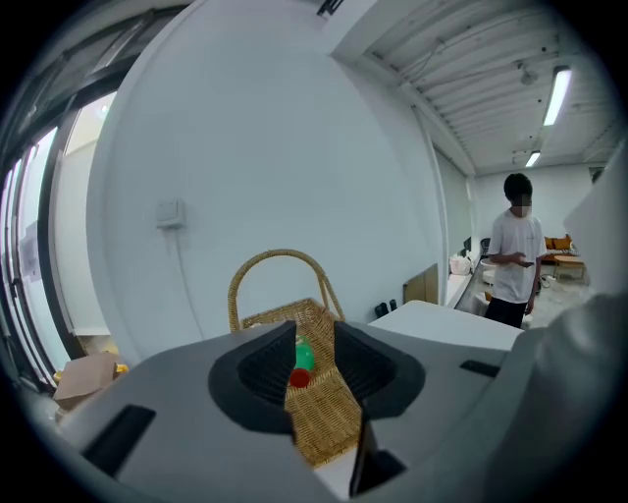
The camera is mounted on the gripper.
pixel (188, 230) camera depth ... 0.37 meters
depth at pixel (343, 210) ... 0.63 meters
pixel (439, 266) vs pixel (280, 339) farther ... pixel (439, 266)
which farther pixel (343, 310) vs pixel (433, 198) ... pixel (433, 198)
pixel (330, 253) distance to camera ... 0.60 meters
